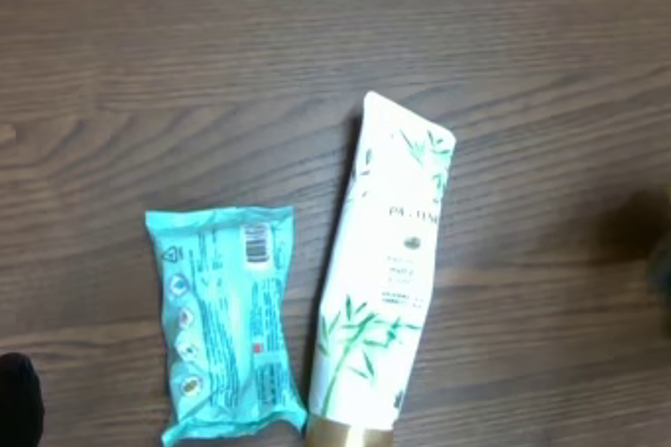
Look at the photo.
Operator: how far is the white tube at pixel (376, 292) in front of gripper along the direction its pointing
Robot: 22.5 cm or so.
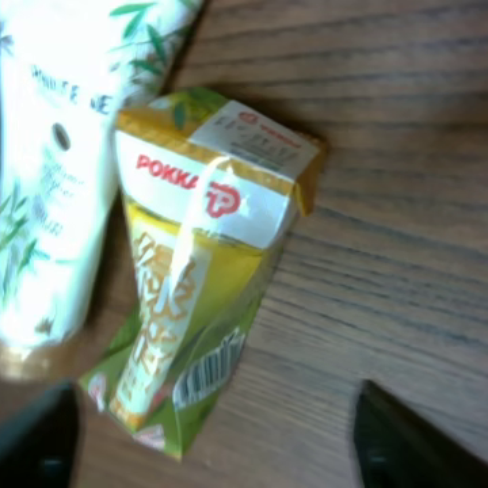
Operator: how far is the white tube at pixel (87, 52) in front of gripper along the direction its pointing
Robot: 7.6 cm or so.
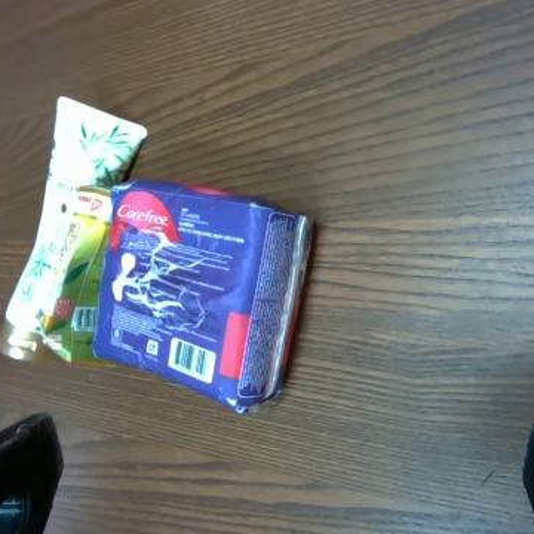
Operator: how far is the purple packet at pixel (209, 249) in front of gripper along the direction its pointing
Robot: 18.7 cm or so.
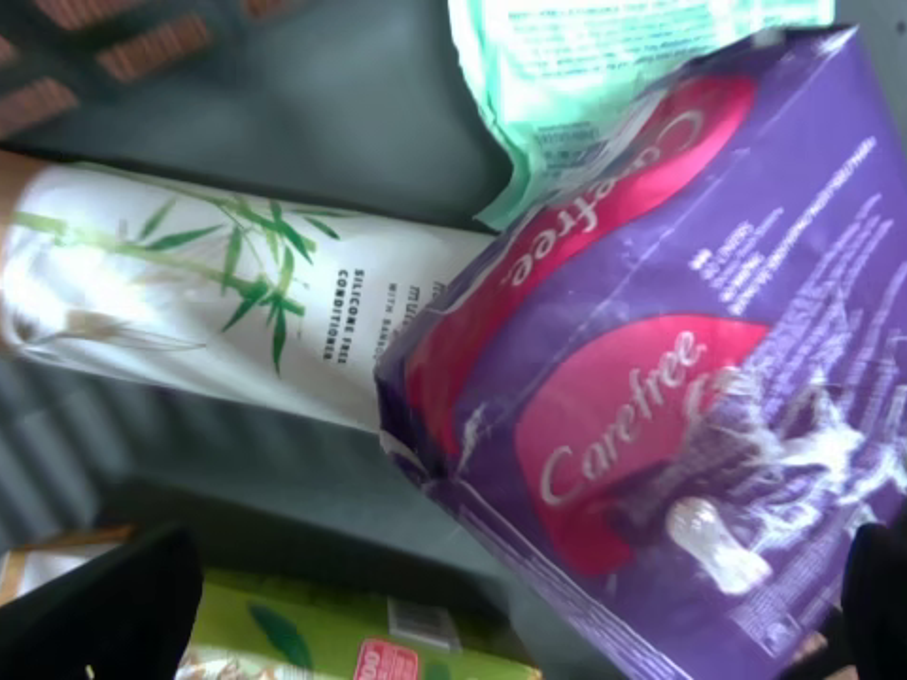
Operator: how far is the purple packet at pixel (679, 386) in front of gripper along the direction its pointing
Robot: 2.7 cm or so.
